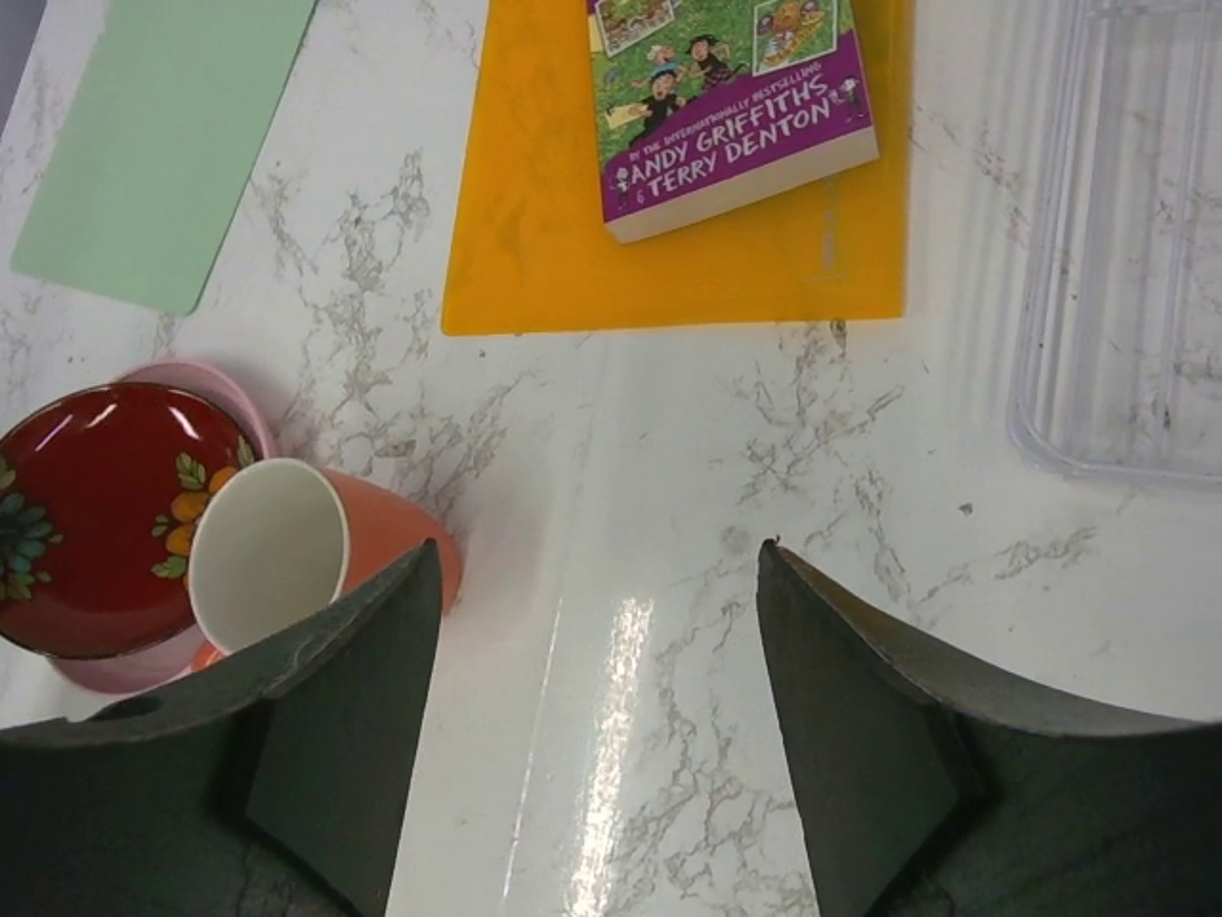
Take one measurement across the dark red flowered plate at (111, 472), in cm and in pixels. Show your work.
Real size ~ 15.6 cm
Edge pixels: (126, 383), (126, 652)
Size in the image = 652 - 383 = 269 px
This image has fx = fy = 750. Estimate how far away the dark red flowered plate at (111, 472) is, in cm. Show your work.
Distance = focal length * real size / size in the image = 750 * 15.6 / 269 = 43.5 cm
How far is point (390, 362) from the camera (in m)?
0.43
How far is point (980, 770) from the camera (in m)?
0.06
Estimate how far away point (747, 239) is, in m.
0.36
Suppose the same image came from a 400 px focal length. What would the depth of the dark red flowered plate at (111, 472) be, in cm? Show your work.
Distance = focal length * real size / size in the image = 400 * 15.6 / 269 = 23.2 cm
